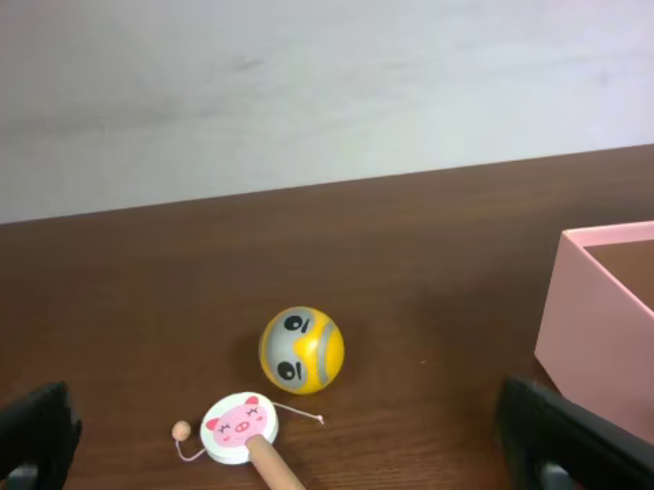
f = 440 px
Hey, if someone wanted to slide the pig-faced rattle drum so it lines up with the gripper, would they push it right or left in the photo?
Answer: right
In the camera view, which horizontal direction from the wooden handle is the gripper in?
Answer: right
With the yellow face ball as the fixed target, is the wooden handle moved down or up in the image?
Answer: up
